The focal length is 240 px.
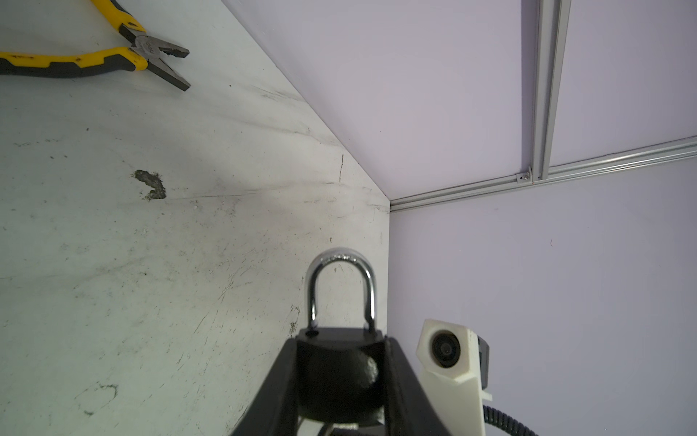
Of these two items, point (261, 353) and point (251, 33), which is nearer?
point (261, 353)

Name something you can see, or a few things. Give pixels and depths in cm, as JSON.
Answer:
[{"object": "padlock", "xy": [336, 377], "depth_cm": 8.3}]

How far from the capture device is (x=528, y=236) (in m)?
0.598

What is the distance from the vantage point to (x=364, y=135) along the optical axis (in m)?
0.577

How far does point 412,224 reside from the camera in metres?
0.777

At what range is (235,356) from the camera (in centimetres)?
28.8

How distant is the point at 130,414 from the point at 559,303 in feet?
2.364

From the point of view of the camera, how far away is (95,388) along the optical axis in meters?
0.191

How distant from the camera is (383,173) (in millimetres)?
695

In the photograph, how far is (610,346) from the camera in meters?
0.466

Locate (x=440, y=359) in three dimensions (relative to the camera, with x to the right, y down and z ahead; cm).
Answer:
(6.6, 9.1, 16.4)

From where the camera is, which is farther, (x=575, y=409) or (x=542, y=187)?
(x=542, y=187)

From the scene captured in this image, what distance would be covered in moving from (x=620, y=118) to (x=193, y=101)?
72.0 centimetres

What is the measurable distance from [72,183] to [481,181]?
0.781m

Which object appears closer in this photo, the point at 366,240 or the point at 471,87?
the point at 471,87

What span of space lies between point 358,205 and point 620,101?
508 millimetres

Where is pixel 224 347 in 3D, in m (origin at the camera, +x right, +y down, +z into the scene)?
(-0.134, 0.141, 0.279)

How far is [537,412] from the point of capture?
489 millimetres
